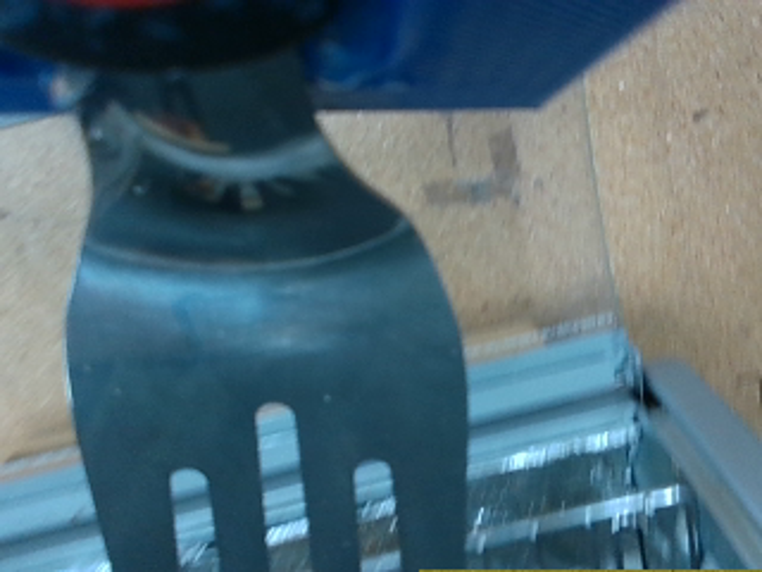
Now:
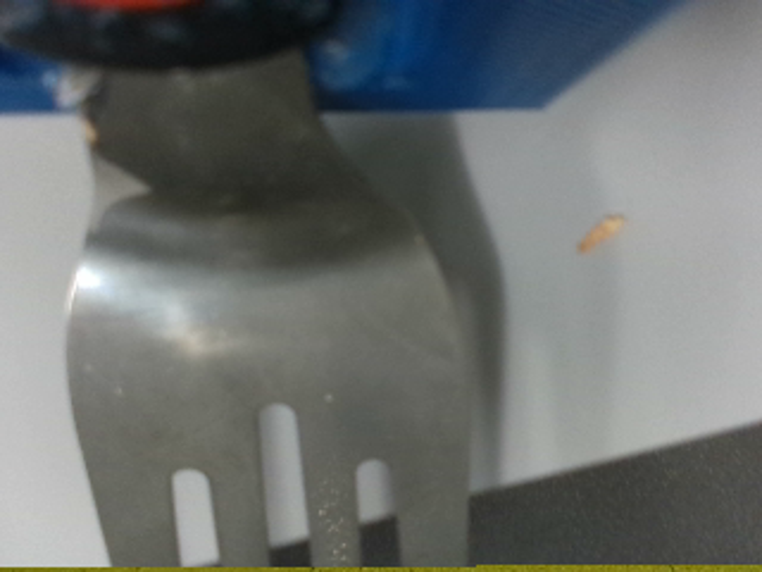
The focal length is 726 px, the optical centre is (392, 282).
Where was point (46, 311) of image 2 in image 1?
out of view
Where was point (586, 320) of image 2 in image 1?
out of view
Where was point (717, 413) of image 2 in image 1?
out of view
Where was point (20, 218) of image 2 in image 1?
out of view
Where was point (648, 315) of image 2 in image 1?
out of view
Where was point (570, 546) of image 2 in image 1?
out of view
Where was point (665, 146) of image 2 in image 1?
out of view
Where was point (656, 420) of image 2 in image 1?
out of view
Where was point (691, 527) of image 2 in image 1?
out of view
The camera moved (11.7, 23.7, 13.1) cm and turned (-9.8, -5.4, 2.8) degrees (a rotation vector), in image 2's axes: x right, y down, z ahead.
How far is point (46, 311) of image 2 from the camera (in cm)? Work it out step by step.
Same point in image 1: out of view, so can't triangulate
Estimated depth ≈ 9.6 cm
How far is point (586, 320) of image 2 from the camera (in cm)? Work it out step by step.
Same point in image 1: out of view, so can't triangulate
Estimated depth ≈ 10.0 cm
